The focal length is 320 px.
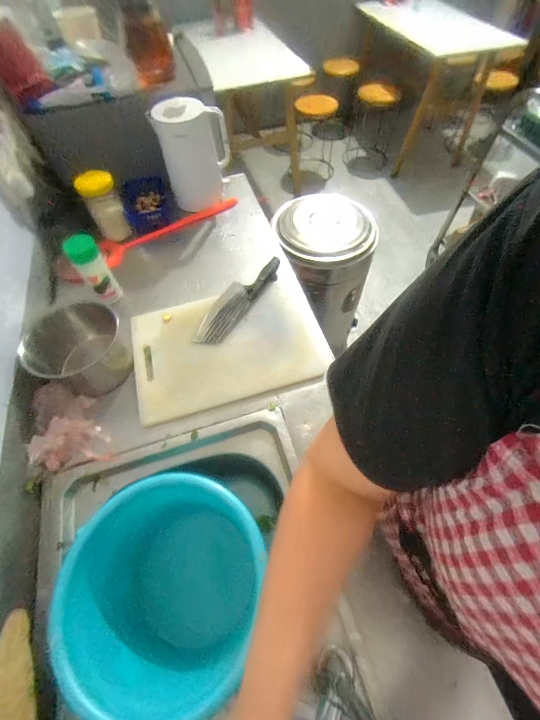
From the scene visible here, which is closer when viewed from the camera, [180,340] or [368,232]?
[180,340]

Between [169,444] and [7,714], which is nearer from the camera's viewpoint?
[7,714]

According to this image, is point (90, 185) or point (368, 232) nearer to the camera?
point (90, 185)

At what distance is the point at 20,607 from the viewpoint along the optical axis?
0.448 m

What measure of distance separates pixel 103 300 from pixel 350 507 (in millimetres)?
741

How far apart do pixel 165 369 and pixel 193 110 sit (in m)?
0.664

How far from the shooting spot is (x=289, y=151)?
2.402 meters

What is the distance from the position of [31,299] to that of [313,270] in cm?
81.0

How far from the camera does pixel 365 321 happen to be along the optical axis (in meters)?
1.760

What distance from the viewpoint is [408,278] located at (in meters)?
2.182

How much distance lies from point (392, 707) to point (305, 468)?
0.389 m

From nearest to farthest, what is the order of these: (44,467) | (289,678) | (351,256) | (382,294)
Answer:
1. (289,678)
2. (44,467)
3. (351,256)
4. (382,294)

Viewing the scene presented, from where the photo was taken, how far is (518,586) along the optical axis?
16.0cm

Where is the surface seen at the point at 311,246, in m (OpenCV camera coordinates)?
(0.141, -0.383, 1.068)

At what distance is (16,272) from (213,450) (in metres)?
0.619

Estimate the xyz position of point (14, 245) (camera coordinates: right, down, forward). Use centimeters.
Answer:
(-59.4, -26.6, 73.4)

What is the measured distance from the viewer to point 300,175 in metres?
2.509

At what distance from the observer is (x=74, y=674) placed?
38.5cm

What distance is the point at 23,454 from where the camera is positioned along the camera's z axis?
55.9cm

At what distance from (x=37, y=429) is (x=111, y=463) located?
153 mm

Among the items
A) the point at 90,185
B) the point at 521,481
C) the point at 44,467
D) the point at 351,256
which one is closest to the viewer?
the point at 521,481

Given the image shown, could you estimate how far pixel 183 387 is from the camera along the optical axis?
0.654 metres

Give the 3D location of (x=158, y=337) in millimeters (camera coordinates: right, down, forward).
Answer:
(-253, -51, 720)
